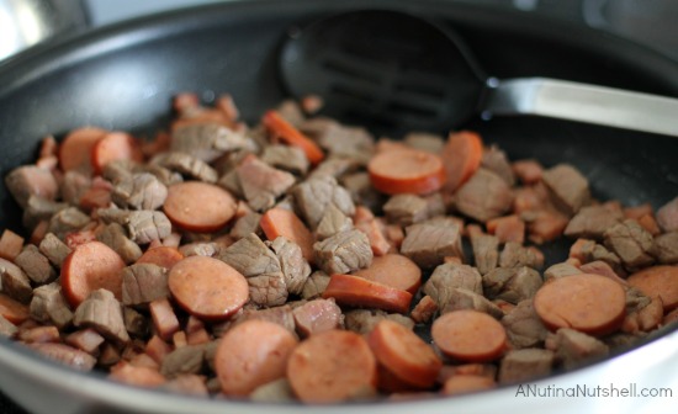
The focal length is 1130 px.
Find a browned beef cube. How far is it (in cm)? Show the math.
Position in the image: (206, 141)
Endpoints: (171, 139), (252, 143)
Apparent size = sqrt((252 - 171)^2 + (143 - 139)^2) = 81 px
Real size ≈ 3.3 cm
Distance from the camera = focal length * real size / apparent size = 1130 * 3.3 / 81 = 46.0 cm
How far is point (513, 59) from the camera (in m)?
0.509
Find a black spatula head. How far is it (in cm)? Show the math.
Position in the image: (382, 72)
Endpoints: (284, 52), (481, 91)
Apparent size = sqrt((481 - 284)^2 + (91 - 52)^2) = 201 px
Real size ≈ 9.1 cm
Distance from the camera = focal length * real size / apparent size = 1130 * 9.1 / 201 = 51.2 cm
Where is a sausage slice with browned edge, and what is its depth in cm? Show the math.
Position in the image: (582, 303)
Endpoints: (534, 301), (625, 306)
Apparent size = sqrt((625 - 534)^2 + (306 - 301)^2) = 91 px
Real size ≈ 3.0 cm
Distance from the camera = focal length * real size / apparent size = 1130 * 3.0 / 91 = 37.3 cm
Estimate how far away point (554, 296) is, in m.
0.382
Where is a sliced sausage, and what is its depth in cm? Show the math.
Position in the image: (332, 367)
Endpoints: (287, 373), (376, 362)
Apparent size = sqrt((376 - 287)^2 + (373 - 362)^2) = 90 px
Real size ≈ 2.8 cm
Distance from the camera = focal length * real size / apparent size = 1130 * 2.8 / 90 = 35.2 cm
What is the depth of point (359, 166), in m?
0.483
